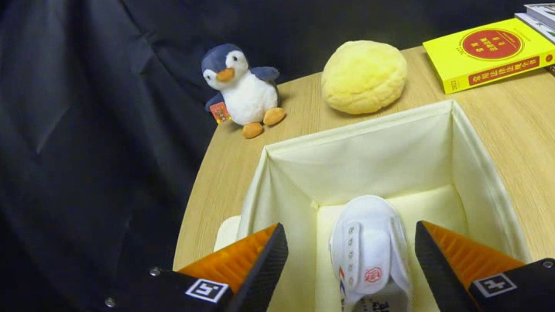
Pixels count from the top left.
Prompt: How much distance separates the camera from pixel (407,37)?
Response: ~0.56 metres

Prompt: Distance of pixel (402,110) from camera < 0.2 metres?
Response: No

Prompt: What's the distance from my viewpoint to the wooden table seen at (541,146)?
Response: ~0.22 metres

